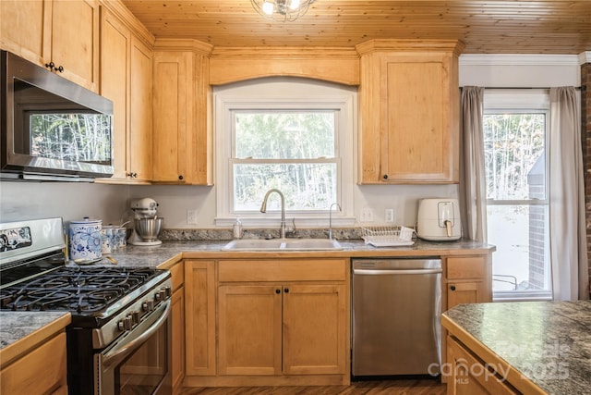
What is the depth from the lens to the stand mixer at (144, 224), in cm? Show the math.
Edge pixels: (146, 197), (146, 245)
Actual size across the view ≈ 34.2 cm
Apparent size = 245 - 197 = 48 px
Focal length ≈ 360 px
Depth = focal length * actual size / apparent size = 360 * 34.2 / 48 = 256.5 cm
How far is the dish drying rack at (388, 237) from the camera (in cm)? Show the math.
Edge pixels: (362, 237), (413, 236)
Actual size across the view ≈ 37.5 cm
Apparent size = sqrt((413 - 362)^2 + (237 - 236)^2) = 51 px
Depth = focal length * actual size / apparent size = 360 * 37.5 / 51 = 264.7 cm
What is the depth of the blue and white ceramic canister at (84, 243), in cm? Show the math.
Edge pixels: (84, 219), (84, 262)
Actual size across the view ≈ 23.7 cm
Apparent size = 262 - 219 = 43 px
Depth = focal length * actual size / apparent size = 360 * 23.7 / 43 = 198.4 cm
